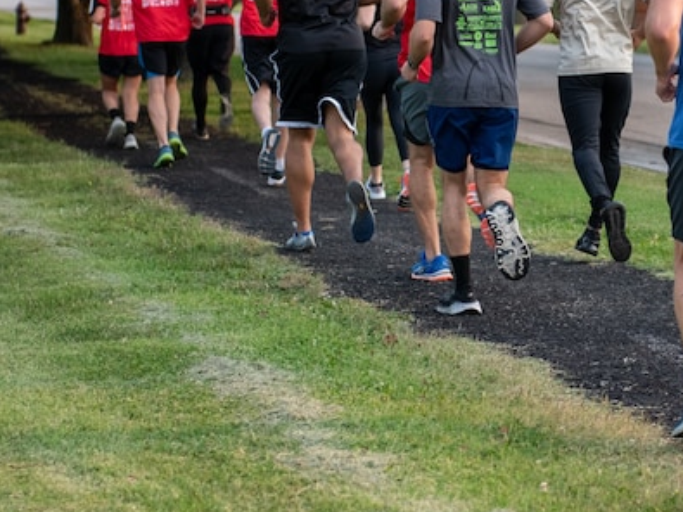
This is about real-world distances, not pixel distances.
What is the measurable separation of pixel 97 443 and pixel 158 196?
754 cm

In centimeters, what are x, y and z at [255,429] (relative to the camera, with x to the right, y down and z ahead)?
(-29, 60, 697)

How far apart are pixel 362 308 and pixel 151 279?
4.91 ft

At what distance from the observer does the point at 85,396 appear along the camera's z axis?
7.63 m

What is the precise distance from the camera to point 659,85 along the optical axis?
6865mm

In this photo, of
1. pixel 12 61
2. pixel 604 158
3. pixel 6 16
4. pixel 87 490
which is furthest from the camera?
pixel 6 16

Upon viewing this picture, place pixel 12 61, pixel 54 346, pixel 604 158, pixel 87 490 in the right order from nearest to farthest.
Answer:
pixel 87 490 < pixel 54 346 < pixel 604 158 < pixel 12 61

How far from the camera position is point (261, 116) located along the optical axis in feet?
51.5

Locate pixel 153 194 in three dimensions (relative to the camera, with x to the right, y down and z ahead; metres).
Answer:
(-1.33, -0.44, 14.40)

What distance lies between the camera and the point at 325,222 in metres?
12.7

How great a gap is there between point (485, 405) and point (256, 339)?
169 centimetres

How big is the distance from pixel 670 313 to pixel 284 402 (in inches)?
96.6

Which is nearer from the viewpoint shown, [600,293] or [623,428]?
[623,428]

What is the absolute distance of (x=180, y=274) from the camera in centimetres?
1064

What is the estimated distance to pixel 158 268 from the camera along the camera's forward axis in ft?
35.7

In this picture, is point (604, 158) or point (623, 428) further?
point (604, 158)

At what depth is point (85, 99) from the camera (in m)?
25.4

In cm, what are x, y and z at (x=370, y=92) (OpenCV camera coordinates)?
(21, -117, 1426)

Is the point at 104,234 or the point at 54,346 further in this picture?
the point at 104,234

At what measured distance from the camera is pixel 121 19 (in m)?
17.6

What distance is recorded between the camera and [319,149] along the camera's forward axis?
57.8 ft

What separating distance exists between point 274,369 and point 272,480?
1771mm

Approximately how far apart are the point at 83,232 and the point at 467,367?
5020 millimetres
